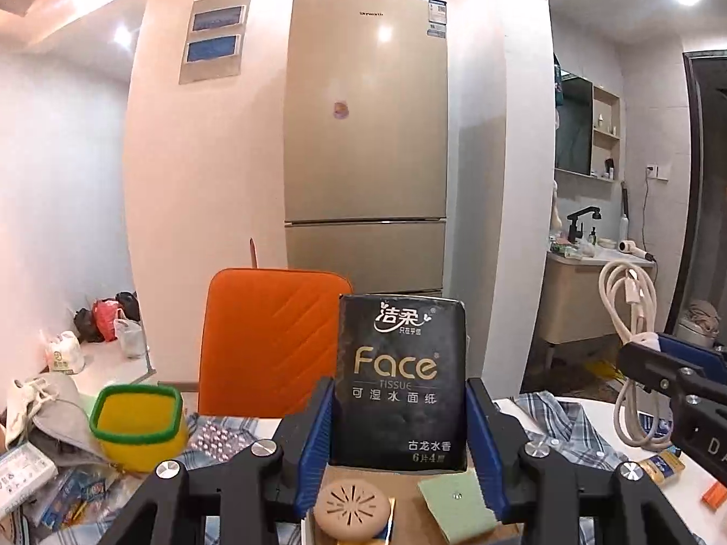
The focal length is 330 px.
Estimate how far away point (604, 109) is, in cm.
150.8
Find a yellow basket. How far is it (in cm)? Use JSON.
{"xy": [154, 420], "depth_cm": 36.1}
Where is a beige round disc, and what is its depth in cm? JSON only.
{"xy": [350, 511], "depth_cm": 29.5}
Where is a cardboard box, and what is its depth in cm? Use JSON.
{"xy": [420, 543], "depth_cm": 29.1}
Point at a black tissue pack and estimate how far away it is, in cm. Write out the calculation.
Position in the image: (399, 412)
Endpoints: (335, 381), (464, 383)
Size in pixels = sqrt((464 - 335)**2 + (383 - 381)**2) = 129 px
True size ~ 4.1 cm
Depth = focal length * true size / size in pixels = 330 * 4.1 / 129 = 10.5 cm
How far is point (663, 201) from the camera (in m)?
1.439
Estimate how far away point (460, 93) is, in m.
1.382
